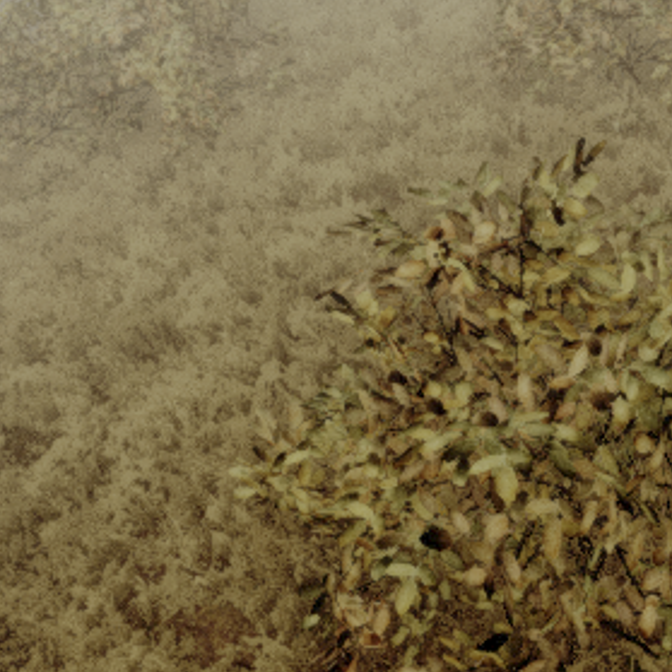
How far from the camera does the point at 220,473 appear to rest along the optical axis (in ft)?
19.6

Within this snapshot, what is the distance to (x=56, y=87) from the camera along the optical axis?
9136 mm

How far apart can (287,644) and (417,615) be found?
0.94 meters

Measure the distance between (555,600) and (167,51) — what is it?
6.95 metres

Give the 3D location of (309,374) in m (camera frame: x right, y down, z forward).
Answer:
(-0.19, 0.29, 6.75)

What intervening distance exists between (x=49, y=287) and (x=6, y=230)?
6.13ft

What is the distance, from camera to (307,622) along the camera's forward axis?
3.98 meters

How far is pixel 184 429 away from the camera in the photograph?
6599 mm

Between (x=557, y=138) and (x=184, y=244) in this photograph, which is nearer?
(x=557, y=138)

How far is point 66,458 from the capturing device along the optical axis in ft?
21.6

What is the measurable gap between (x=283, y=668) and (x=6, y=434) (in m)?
3.89

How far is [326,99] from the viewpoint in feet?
30.2

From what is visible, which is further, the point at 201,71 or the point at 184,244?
the point at 201,71

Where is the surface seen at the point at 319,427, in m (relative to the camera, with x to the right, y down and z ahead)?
(-0.06, 0.42, 3.90)

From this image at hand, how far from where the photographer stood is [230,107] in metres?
9.87

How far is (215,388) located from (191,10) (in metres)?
4.55

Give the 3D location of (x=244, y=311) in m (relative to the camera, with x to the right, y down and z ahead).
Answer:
(-0.82, -0.27, 7.35)

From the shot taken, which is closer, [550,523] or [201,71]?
[550,523]

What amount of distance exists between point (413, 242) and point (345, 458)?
3.65ft

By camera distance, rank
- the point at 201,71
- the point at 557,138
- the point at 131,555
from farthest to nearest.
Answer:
the point at 201,71, the point at 557,138, the point at 131,555

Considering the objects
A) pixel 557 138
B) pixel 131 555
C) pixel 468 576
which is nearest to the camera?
pixel 468 576

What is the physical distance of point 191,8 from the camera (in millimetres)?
8872

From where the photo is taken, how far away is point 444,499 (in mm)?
3440
